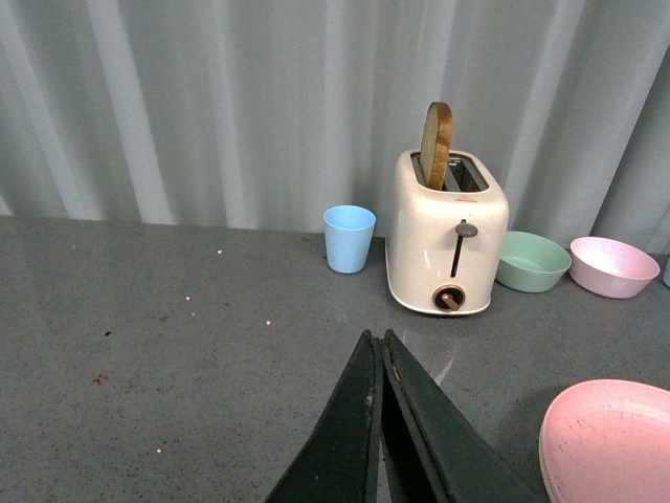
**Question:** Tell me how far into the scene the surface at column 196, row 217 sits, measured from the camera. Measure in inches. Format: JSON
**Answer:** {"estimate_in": 30}

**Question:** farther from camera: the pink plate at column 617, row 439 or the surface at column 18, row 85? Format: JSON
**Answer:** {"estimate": "surface at column 18, row 85"}

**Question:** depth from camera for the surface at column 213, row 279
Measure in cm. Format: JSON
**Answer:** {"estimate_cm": 62}

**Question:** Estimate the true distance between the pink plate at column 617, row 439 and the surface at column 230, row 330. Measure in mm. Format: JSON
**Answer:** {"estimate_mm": 428}

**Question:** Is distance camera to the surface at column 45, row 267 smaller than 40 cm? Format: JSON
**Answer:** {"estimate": false}

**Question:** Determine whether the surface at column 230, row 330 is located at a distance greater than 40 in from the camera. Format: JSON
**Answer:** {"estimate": false}

